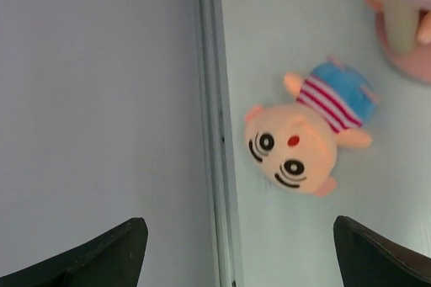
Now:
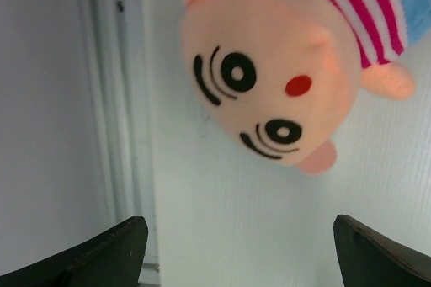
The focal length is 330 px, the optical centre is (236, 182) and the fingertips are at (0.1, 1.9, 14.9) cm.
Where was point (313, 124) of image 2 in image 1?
[308, 160]
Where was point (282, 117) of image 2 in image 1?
[290, 158]
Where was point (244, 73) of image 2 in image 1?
[269, 141]
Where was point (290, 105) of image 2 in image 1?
[292, 151]
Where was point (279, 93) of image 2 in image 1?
[286, 146]
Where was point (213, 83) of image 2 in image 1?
[257, 151]
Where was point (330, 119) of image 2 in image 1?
[318, 157]
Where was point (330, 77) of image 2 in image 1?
[309, 134]
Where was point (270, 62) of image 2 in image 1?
[278, 132]
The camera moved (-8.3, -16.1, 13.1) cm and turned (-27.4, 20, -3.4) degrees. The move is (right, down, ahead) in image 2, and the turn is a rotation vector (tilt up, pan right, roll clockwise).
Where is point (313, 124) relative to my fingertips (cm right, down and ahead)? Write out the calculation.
In image 1: (308, 160)
Lens distortion: small
Without the rotation = (308, 160) rotated by (27.4, -20, 3.4) degrees = (198, -16)
Shift in y = -16 - 124 = -140 px
Pixels from centre = -16 - 182 = -198 px
Depth = (focal length × move down - pixels from centre × move ahead) / shift = (330 × (-16.1) - (-198) × 13.1) / (-140) = (-5313 - (-2593.8)) / (-140) = -2719.2 / (-140) = 19.4 cm
Right of the camera = (x - centre x) × depth / focal length = (313 - 236) × 19.4 / 330 = 4.5 cm
Down from the camera = (y - centre y) × depth / focal length = (124 - 182) × 19.4 / 330 = -3.4 cm
From the fingertips = (right, down, depth) - fingertips = (4.5, -3.4, 19.4) - (0.1, 1.9, 14.9) = (4.4, -5.3, 4.5) cm
Would closing now pinch that exact spot? no
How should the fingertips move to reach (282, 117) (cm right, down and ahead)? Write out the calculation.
In image 1: (290, 158)
Lens distortion: small
Without the rotation = (290, 158) rotated by (27.4, -20, 3.4) degrees = (177, -23)
Shift in y = -23 - 117 = -140 px
Pixels from centre = -23 - 182 = -205 px
Depth = (focal length × move down - pixels from centre × move ahead) / shift = (330 × (-16.1) - (-205) × 13.1) / (-140) = (-5313 - (-2685.5)) / (-140) = -2627.5 / (-140) = 18.8 cm
Right of the camera = (x - centre x) × depth / focal length = (282 - 236) × 18.8 / 330 = 2.6 cm
Down from the camera = (y - centre y) × depth / focal length = (117 - 182) × 18.8 / 330 = -3.7 cm
From the fingertips = (right, down, depth) - fingertips = (2.6, -3.7, 18.8) - (0.1, 1.9, 14.9) = (2.5, -5.6, 3.9) cm
Would closing now pinch that exact spot? no
